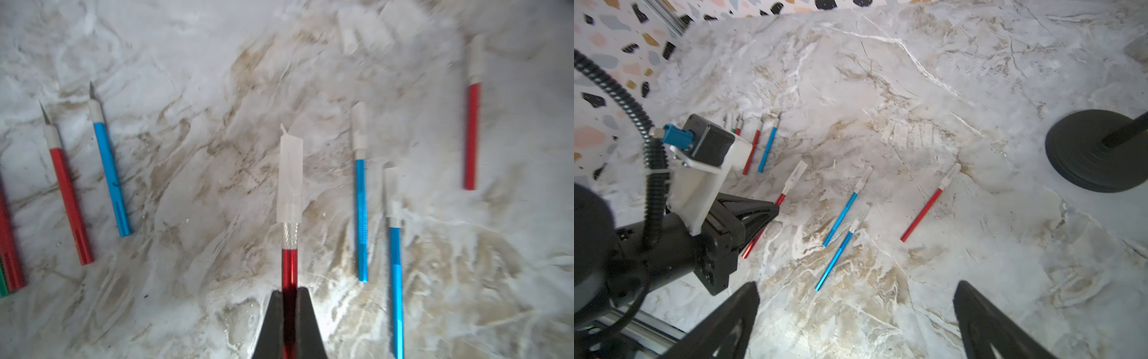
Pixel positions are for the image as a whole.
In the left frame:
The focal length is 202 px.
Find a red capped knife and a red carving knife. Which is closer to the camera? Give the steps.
Red capped knife: at (472, 133), depth ~ 18.6 cm
Red carving knife: at (290, 267), depth ~ 9.4 cm
Compare the depths: 9.4 < 18.6
Closer to the camera: red carving knife
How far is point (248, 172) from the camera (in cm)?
17.7
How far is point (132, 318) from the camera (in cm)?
15.6
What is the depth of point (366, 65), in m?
0.198
